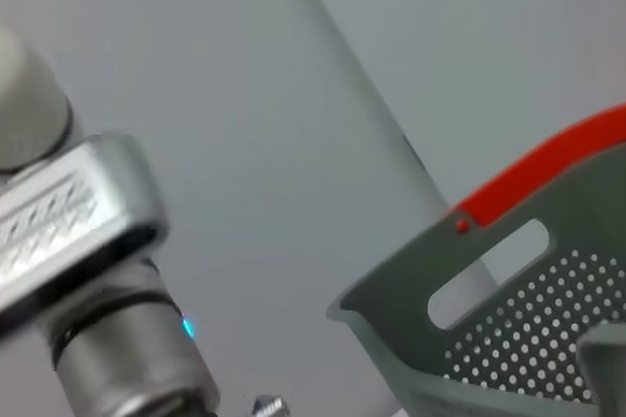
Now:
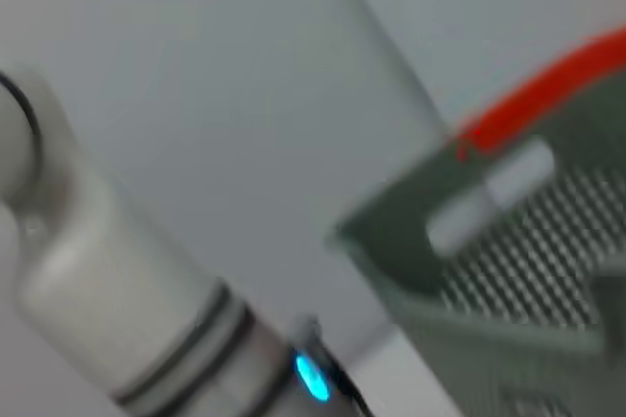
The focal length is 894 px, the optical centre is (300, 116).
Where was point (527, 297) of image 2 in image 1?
[522, 371]
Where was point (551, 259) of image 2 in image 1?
[545, 333]
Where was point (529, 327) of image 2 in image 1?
[522, 398]
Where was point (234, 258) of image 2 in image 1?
[232, 325]
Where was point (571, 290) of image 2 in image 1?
[565, 365]
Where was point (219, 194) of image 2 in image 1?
[219, 261]
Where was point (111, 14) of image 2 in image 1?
[119, 82]
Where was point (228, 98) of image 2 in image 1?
[230, 166]
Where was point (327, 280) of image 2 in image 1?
[323, 350]
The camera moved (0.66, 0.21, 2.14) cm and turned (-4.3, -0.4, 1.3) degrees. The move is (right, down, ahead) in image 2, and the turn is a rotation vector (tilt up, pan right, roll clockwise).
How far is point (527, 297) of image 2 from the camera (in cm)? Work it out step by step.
Match in image 1: (522, 371)
Lens distortion: small
With the camera's turn undone = (522, 371) rotated by (4.3, 0.4, -1.3) degrees = (529, 295)
Shift in x = 529 - 527 = 2 px, too small to triangulate
Depth by eye ≈ 58.4 cm
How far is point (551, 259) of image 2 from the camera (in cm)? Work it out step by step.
Match in image 1: (545, 333)
Lens distortion: small
With the camera's turn undone = (545, 333) rotated by (4.3, 0.4, -1.3) degrees = (552, 258)
Shift in x = 552 - 551 = 1 px, too small to triangulate
Depth by eye ≈ 59.2 cm
